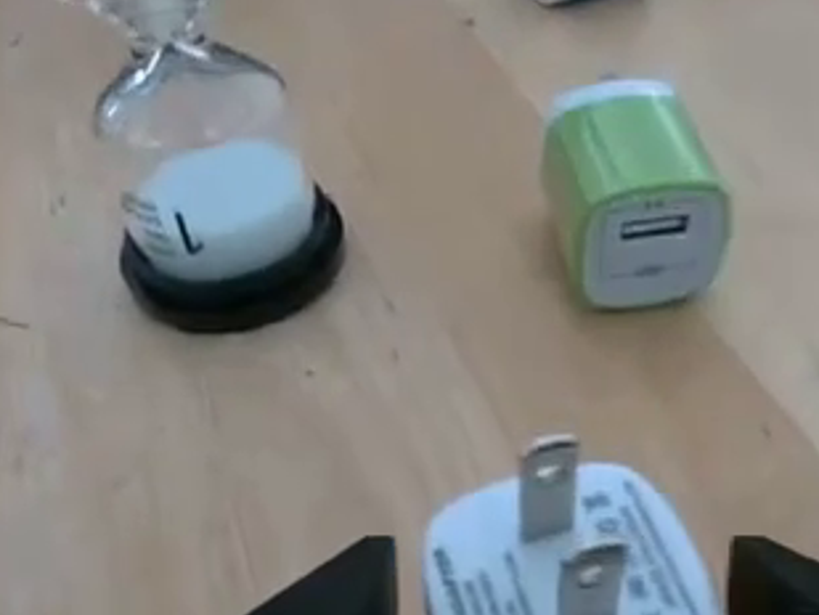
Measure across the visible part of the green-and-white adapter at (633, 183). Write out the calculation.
True size: about 4.4 cm
Edges: (608, 82), (664, 303)
Apparent size = sqrt((664 - 608)^2 + (303 - 82)^2) = 228 px
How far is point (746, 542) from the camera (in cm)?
10.3
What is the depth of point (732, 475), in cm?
14.2
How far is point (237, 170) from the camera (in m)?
0.16
